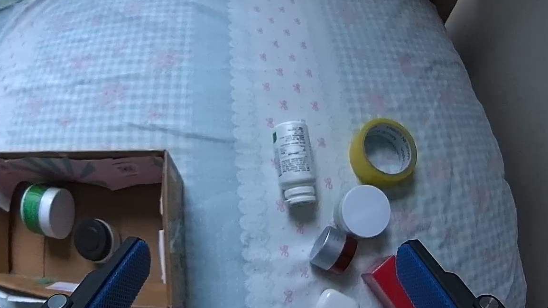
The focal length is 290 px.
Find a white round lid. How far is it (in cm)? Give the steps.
Position in the image: (364, 210)
Edges: (364, 184), (364, 238)
Apparent size = 238 - 184 = 54 px
Physical size ≈ 6.5 cm
Distance from the camera = focal length × physical size / apparent size = 290 × 6.5 / 54 = 34.9 cm
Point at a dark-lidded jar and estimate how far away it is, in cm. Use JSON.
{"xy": [93, 238], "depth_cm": 27.8}
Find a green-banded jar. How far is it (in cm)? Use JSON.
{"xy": [46, 209], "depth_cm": 26.2}
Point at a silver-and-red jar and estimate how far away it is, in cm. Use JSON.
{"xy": [333, 249], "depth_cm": 31.2}
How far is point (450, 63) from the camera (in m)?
0.50
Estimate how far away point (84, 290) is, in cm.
7.0
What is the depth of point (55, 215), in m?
0.27
